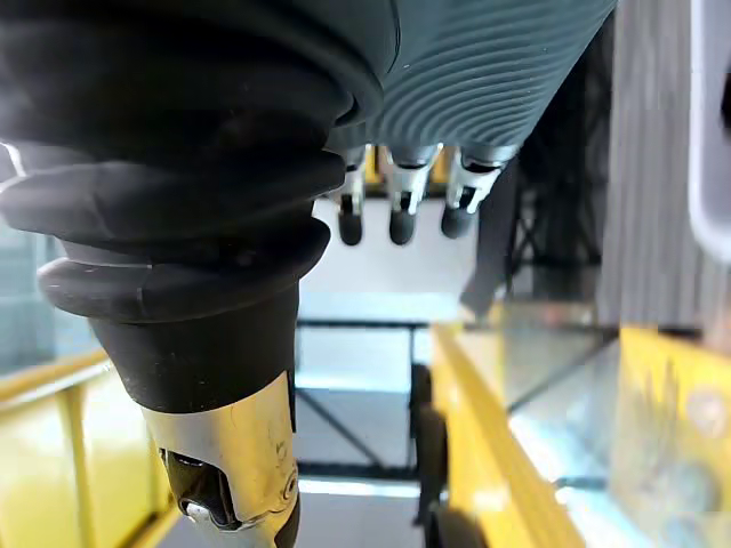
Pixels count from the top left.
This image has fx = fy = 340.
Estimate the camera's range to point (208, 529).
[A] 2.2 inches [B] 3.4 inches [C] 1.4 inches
[B]
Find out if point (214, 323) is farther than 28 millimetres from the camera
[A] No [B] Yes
[B]
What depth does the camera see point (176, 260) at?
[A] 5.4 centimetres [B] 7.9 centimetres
[A]
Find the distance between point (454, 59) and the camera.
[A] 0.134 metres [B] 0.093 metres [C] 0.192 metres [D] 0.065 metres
[D]
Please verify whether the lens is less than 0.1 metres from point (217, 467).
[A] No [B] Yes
[B]
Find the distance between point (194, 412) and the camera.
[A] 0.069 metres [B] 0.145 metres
[A]
